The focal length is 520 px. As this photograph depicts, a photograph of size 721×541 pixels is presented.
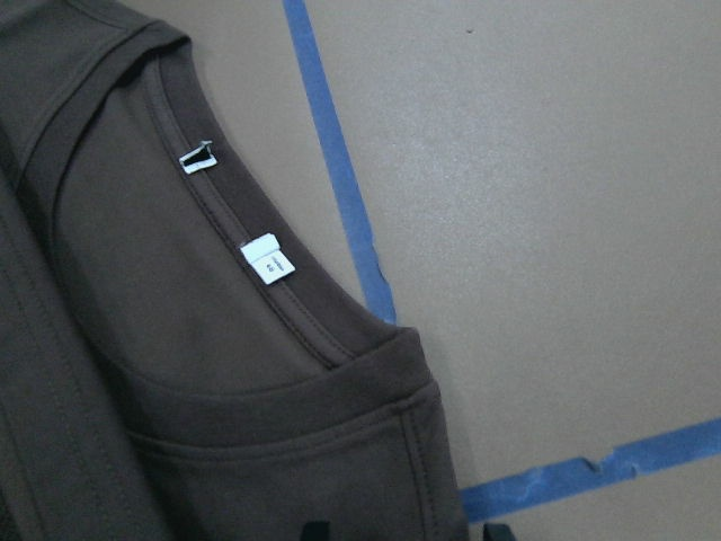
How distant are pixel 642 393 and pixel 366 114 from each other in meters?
0.148

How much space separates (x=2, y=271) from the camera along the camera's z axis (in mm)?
194

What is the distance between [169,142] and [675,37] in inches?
8.88

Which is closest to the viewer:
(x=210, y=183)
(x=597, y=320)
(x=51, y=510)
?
(x=51, y=510)

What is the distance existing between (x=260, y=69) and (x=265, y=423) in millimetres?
152

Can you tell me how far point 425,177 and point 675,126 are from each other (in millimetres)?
105

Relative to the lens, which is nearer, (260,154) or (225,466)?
(225,466)

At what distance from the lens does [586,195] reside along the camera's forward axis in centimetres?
20.1

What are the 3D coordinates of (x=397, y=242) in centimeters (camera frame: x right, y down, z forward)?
(1.3, -1.0, 19.6)

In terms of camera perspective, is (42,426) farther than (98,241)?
No

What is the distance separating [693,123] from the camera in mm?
212

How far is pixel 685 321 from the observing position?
18.0cm

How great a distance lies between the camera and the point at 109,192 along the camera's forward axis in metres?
0.208

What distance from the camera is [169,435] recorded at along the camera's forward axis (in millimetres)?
170

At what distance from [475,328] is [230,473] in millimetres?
94

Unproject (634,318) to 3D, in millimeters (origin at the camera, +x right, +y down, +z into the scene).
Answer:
(95, 17, 181)

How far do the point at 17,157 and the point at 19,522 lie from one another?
5.59 inches

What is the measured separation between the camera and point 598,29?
23.4 cm

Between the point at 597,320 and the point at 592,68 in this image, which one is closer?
the point at 597,320

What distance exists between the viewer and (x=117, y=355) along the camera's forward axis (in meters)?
0.182

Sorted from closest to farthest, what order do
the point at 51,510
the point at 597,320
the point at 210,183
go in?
the point at 51,510 → the point at 597,320 → the point at 210,183

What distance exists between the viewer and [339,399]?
0.172 meters

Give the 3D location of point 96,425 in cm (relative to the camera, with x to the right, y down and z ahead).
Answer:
(-8.4, 4.9, 16.4)
